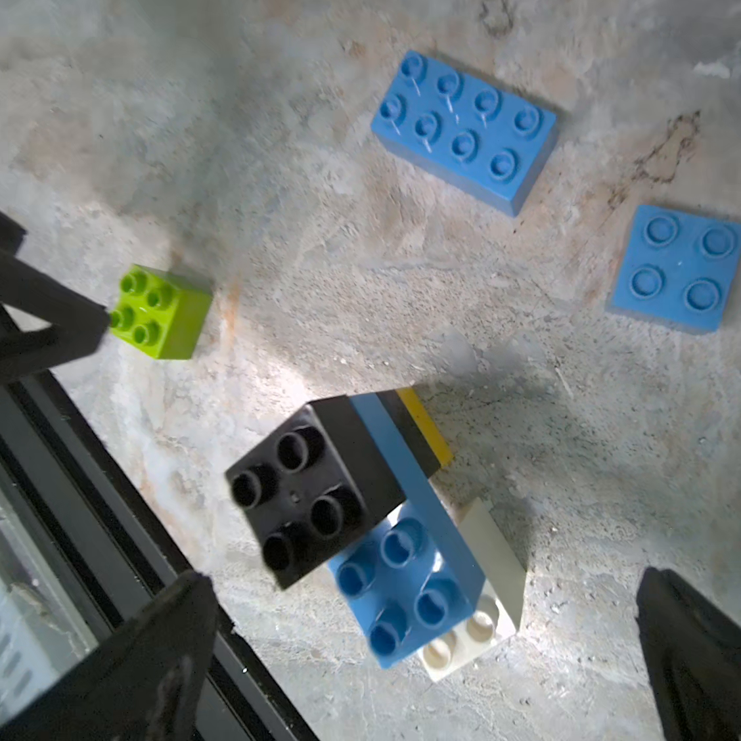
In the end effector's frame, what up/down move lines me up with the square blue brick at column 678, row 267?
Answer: Go 45 mm up.
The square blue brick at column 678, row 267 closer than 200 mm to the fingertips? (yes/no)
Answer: Yes.
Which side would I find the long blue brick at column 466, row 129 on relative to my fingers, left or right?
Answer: Right, I think.
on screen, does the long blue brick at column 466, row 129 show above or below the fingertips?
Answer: In the picture, the long blue brick at column 466, row 129 is above the fingertips.
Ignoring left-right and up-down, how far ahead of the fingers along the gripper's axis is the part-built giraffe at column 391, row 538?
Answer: Estimated 19 mm.
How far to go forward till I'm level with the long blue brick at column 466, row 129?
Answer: 107 mm from the fingertips.
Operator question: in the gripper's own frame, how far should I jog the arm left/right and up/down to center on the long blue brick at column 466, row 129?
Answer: You'd move 15 mm right and 80 mm up.
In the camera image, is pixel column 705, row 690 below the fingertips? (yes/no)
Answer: Yes.
